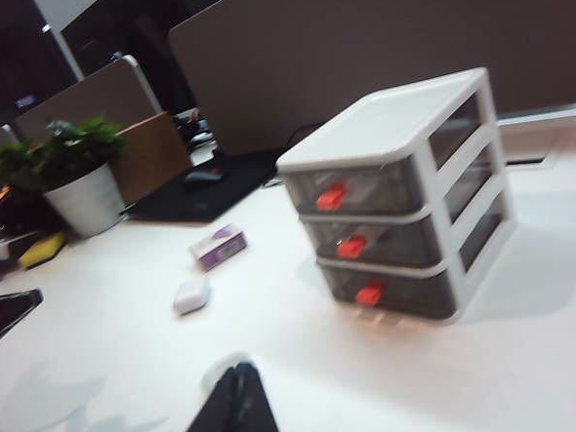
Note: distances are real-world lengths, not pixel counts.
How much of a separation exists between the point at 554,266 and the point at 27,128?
1.935 metres

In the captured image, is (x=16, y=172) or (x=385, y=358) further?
(x=16, y=172)

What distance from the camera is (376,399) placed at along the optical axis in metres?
0.328

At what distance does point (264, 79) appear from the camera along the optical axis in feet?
2.984

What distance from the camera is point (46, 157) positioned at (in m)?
0.977

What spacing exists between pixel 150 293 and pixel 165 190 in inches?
17.64

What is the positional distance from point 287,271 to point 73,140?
27.23 inches

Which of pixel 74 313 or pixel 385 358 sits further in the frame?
pixel 74 313

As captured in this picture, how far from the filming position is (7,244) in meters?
1.034

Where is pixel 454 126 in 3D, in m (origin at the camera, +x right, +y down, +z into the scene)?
(0.140, -0.076, 0.375)

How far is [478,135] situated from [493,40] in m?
0.295

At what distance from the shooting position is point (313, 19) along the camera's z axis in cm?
75.6

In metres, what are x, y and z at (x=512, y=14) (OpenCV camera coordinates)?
(0.285, -0.257, 0.567)

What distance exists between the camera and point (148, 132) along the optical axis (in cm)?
116.2

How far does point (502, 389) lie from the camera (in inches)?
11.66

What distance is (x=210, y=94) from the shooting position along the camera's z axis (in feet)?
3.418

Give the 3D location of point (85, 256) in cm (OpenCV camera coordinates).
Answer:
(-42.2, 8.5, 92.6)

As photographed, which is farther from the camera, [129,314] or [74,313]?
[74,313]

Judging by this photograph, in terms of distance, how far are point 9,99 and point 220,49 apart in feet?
13.478

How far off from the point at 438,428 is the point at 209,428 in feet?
0.847

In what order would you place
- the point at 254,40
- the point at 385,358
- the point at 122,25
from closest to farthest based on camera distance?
the point at 385,358, the point at 254,40, the point at 122,25

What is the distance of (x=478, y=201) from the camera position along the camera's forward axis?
15.51 inches

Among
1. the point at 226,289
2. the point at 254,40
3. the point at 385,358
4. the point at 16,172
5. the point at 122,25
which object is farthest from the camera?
the point at 122,25
